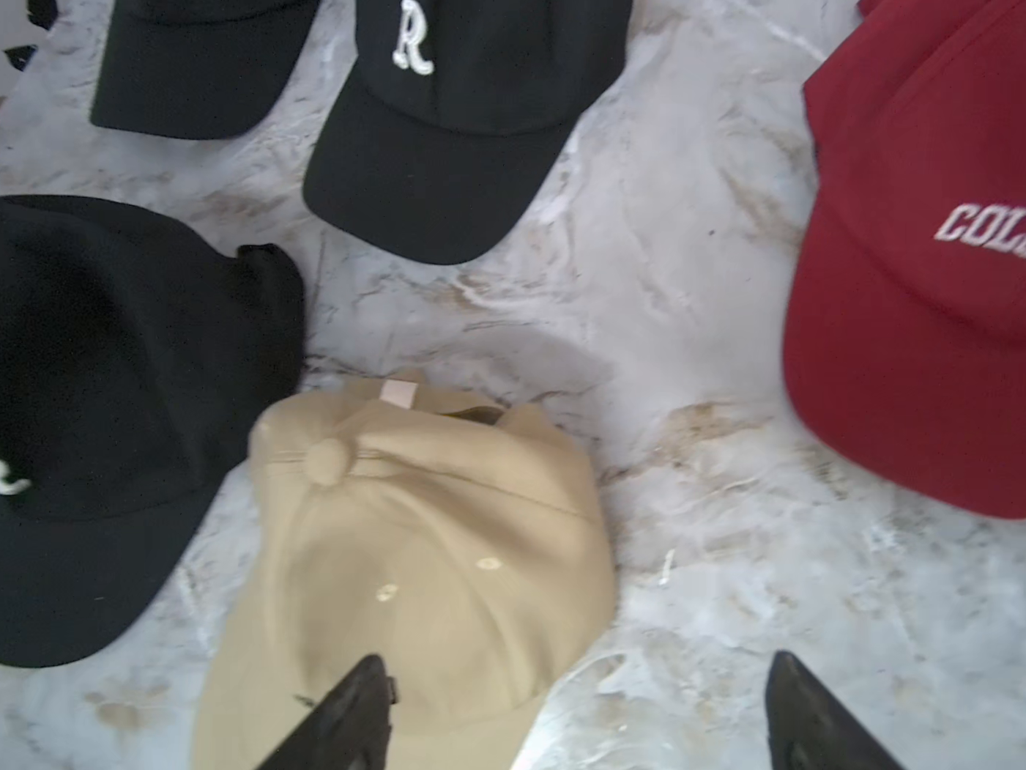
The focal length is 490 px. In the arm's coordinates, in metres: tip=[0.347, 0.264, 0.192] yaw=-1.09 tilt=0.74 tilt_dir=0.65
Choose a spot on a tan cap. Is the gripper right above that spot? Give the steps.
Tan cap: at (418, 541)
Going straight down, the gripper lands at: (631, 594)
Offset right in the image ≈ -0.077 m
Offset up in the image ≈ 0.025 m
Image right, in the arm's axes = (cos(yaw), sin(yaw)) = (cos(-1.09), sin(-1.09)) = (0.462, -0.887)
Image up, in the arm's axes = (-sin(yaw), cos(yaw)) = (0.887, 0.462)
Move = offset right * image right + offset up * image up = -0.077 * (0.462, -0.887) + 0.025 * (0.887, 0.462) = (-0.013, 0.080) m
New position = tip + move = (0.347, 0.264) + (-0.013, 0.080) = (0.334, 0.344) m
Length of the move = sqrt((-0.013)^2 + 0.080^2) = 0.081 m
Lined up (within 0.02 m)? 0.081 >= 0.02, so no
